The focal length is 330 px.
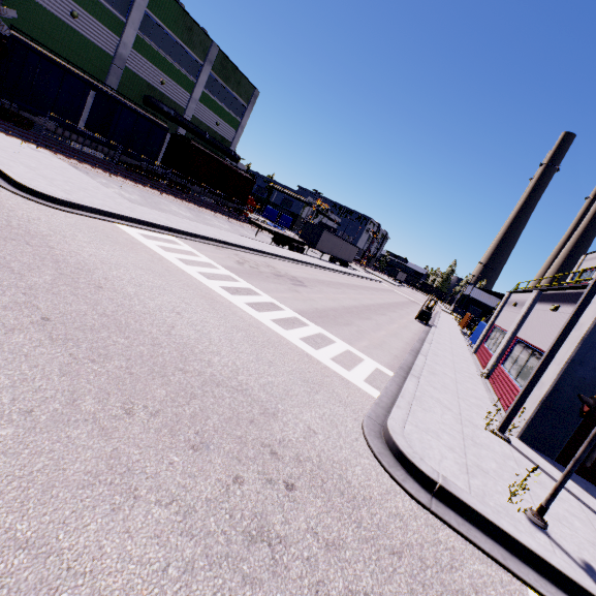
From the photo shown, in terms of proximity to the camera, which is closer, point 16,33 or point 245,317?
point 245,317

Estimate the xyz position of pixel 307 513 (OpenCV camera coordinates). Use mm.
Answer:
(110, 2445, 3857)

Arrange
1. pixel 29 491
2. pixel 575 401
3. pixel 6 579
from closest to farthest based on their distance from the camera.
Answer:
pixel 6 579 < pixel 29 491 < pixel 575 401

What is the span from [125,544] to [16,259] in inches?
227

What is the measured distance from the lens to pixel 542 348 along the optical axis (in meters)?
11.6

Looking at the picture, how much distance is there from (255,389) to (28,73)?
24.7m

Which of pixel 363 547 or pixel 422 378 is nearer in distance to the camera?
pixel 363 547

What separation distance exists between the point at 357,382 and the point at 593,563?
15.8ft

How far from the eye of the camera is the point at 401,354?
13486mm

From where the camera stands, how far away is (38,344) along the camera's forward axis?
4.39 meters

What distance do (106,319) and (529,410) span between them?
1083 cm

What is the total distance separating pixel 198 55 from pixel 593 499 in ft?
134

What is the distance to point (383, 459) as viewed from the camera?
5.51m

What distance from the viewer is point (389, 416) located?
6626mm

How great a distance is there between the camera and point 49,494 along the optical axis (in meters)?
2.83

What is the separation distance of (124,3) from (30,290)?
31.5 meters

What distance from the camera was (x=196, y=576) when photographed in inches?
109

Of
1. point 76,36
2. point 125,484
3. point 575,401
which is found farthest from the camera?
point 76,36

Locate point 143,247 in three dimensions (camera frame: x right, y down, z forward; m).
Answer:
(-4.97, -1.64, 10.67)

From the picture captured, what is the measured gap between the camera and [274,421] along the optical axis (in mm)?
5192

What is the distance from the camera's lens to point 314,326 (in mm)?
11328

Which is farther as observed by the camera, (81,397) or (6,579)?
(81,397)

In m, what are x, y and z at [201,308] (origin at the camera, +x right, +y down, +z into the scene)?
(-2.34, 0.24, 8.15)
